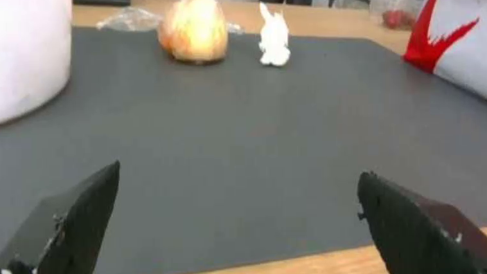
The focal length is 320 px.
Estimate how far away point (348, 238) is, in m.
0.193
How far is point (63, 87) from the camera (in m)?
0.299
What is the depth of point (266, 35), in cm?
40.1
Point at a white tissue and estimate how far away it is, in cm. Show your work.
Location: (275, 31)
Opposite edges: (261, 35), (288, 35)
Size in the image = 288 - 261 = 27 px
Real size: about 3.5 cm
Depth = focal length * real size / size in the image = 320 * 3.5 / 27 = 41.5 cm
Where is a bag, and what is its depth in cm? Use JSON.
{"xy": [465, 41], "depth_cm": 39.7}
